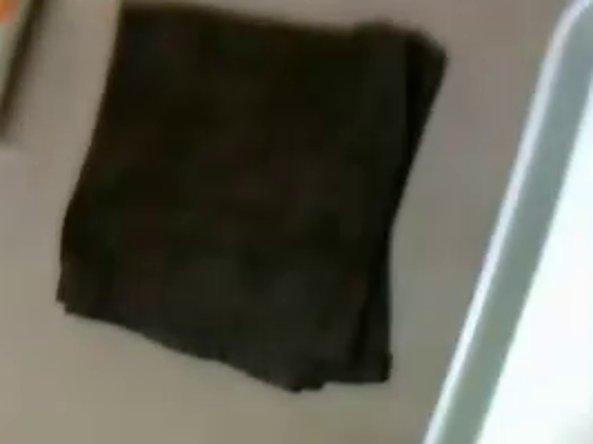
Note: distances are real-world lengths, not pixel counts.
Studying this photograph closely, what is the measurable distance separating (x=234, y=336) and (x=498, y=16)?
0.180m

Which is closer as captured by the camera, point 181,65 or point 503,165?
point 503,165

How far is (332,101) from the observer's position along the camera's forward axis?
0.345 meters

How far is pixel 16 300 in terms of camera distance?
417 millimetres

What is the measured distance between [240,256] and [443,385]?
4.03 inches

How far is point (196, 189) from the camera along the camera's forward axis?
36.7 cm

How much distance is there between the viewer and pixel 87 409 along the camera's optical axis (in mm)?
393

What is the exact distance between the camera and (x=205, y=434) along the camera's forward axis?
36.7 centimetres

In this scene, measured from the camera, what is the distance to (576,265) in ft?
1.016

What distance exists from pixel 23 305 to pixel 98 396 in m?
0.068

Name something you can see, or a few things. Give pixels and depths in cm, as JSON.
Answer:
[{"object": "cloth", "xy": [249, 187], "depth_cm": 35.5}]

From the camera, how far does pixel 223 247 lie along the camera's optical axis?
356 millimetres

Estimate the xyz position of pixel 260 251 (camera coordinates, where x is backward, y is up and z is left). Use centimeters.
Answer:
(-34.8, -1.3, 1.5)

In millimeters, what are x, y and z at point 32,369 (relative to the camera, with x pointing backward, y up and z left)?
(-409, -75, 140)

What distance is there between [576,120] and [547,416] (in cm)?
11.8

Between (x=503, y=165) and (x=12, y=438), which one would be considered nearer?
(x=503, y=165)

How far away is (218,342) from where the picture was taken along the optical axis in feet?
1.171
